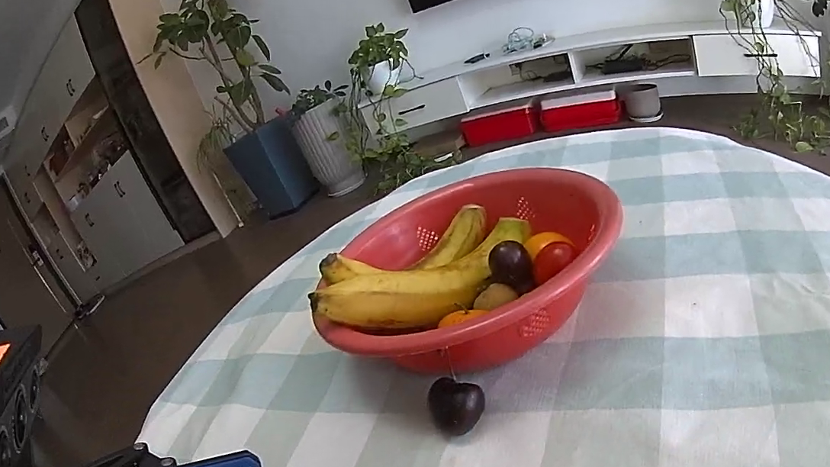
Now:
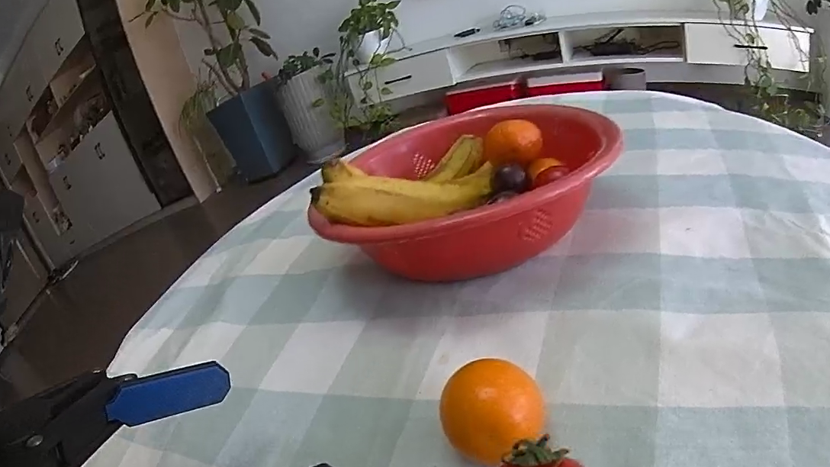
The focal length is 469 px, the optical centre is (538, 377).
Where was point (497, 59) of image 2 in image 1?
[509, 83]
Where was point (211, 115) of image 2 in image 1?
[228, 152]
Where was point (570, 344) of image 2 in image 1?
[571, 449]
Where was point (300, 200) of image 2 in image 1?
[311, 265]
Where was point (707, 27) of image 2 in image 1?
[715, 38]
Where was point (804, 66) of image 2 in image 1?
[815, 71]
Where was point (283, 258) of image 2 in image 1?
[296, 335]
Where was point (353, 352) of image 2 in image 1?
[366, 449]
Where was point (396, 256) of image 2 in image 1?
[399, 358]
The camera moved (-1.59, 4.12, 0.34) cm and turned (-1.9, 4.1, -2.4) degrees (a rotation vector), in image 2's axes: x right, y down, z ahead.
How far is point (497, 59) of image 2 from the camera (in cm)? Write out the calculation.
In image 1: (509, 83)
Lens distortion: too large to triangulate
Estimated depth ≈ 185.7 cm
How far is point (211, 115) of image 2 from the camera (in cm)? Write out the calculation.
In image 1: (228, 152)
Lens distortion: too large to triangulate
Estimated depth ≈ 177.3 cm
